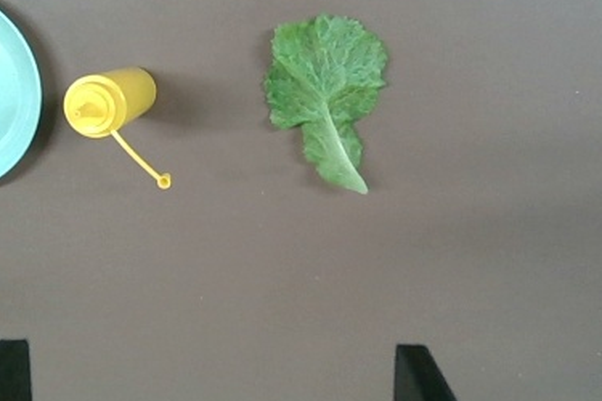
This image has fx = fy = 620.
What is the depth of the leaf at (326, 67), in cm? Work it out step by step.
Real span ≈ 13.9 cm
Endpoints: (311, 160), (335, 16)
Apparent span = √((335 - 311)² + (160 - 16)²) = 146 px
Depth = focal length · real span / apparent span = 620 · 13.9 / 146 = 59.0 cm
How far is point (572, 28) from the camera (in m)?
0.592
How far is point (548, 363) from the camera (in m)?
0.651
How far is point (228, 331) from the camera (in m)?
0.650
